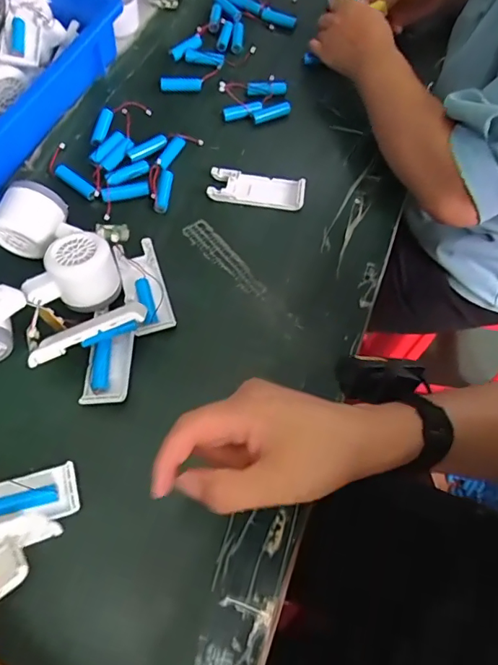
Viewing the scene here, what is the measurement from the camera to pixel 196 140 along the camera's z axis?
584 mm

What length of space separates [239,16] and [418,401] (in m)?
0.624

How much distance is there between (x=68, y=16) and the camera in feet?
2.051

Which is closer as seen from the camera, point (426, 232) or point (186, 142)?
point (186, 142)

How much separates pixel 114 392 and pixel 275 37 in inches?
22.17

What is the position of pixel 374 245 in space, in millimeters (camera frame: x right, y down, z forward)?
(135, -94, 529)

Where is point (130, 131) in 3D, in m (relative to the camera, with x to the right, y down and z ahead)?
(-0.138, -0.234, 0.575)

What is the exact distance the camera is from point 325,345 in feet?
1.528

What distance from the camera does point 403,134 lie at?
18.42 inches

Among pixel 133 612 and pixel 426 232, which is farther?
pixel 426 232

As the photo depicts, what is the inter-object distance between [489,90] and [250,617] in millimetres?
491

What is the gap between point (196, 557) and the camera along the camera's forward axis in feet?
1.264

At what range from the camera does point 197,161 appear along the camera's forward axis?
22.43 inches

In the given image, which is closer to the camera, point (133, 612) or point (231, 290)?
point (133, 612)

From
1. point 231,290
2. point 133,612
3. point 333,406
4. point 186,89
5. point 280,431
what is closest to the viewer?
point 280,431

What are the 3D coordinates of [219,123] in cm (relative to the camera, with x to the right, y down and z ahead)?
(-3.7, -25.4, 60.1)

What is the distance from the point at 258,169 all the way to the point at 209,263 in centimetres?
13.9

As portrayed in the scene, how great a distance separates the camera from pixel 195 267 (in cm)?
50.3

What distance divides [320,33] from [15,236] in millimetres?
458

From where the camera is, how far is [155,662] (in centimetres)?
36.8

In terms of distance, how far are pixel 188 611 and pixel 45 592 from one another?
105 mm

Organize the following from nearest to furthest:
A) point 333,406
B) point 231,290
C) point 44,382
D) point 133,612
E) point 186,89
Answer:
point 333,406 → point 133,612 → point 44,382 → point 231,290 → point 186,89

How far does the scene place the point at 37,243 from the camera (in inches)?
18.46
